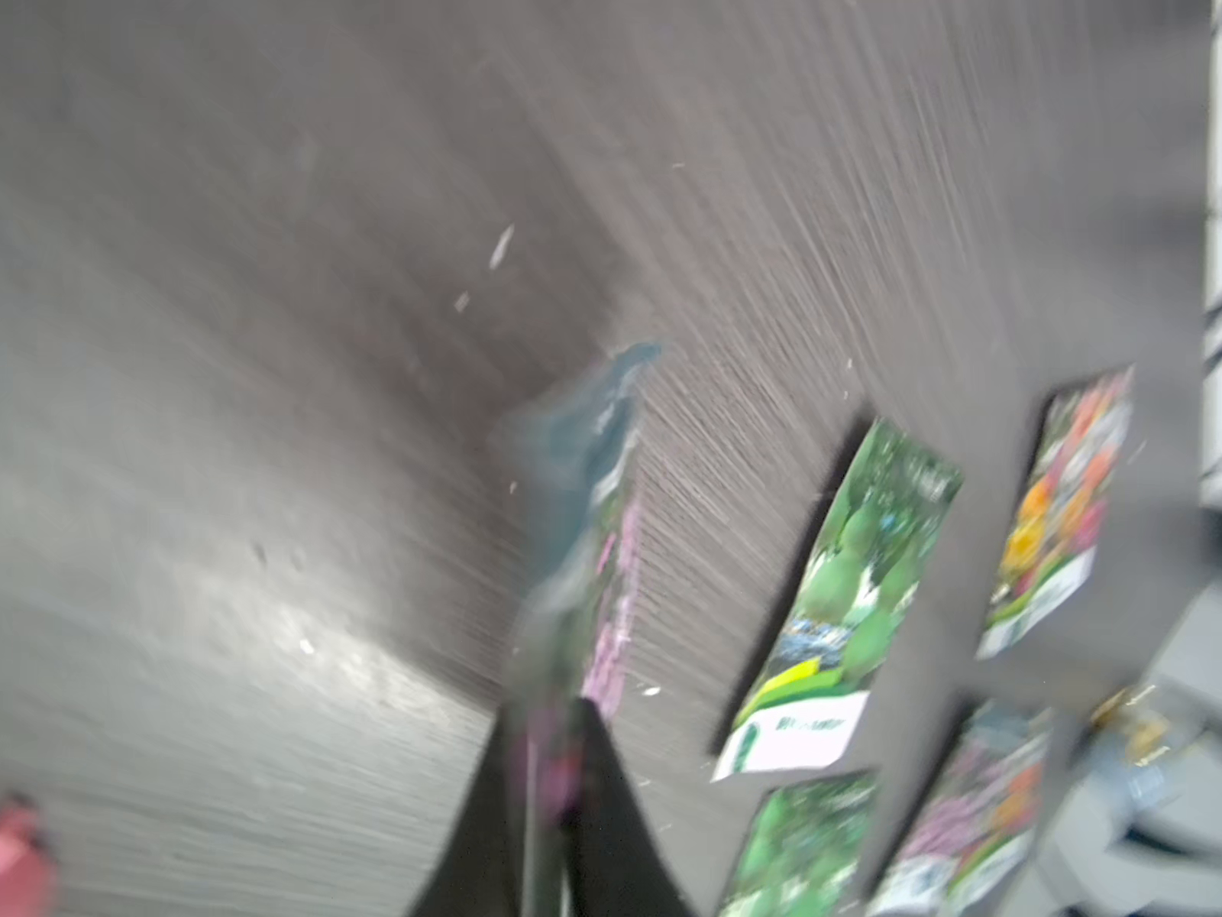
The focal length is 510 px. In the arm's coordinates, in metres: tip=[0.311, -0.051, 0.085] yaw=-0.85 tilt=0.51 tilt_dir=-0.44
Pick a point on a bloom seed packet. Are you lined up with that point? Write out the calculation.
Bloom seed packet: at (798, 714)
Where the gripper would land: (438, 568)
Error right in the image ≈ 0.178 m
Error up in the image ≈ -0.120 m
Image right, in the arm's axes = (cos(yaw), sin(yaw)) = (cos(-0.85), sin(-0.85)) = (0.660, -0.751)
Image up, in the arm's axes = (-sin(yaw), cos(yaw)) = (0.751, 0.660)
Move = error right × image right + error up × image up = 0.178 × (0.660, -0.751) + (-0.120) × (0.751, 0.660) = (0.027, -0.213) m
Goal = tip + move = (0.311, -0.051) + (0.027, -0.213) = (0.338, -0.264) m
Distance to move = √(0.027² + (-0.213)²) = 0.215 m
Lined up (within 0.02 m)? 0.215 ≥ 0.02, so no
